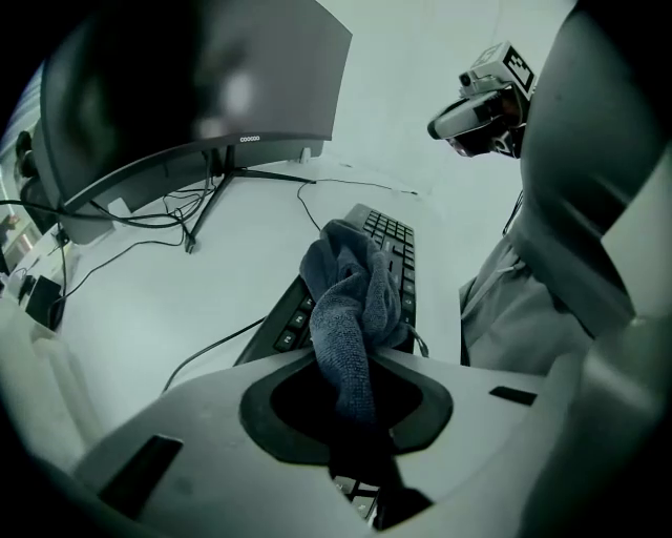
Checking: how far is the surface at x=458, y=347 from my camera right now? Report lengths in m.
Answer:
0.166 m
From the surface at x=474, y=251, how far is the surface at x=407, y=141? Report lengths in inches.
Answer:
26.5 in
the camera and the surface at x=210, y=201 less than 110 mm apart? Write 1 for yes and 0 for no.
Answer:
0
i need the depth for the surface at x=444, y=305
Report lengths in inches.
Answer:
8.3 in
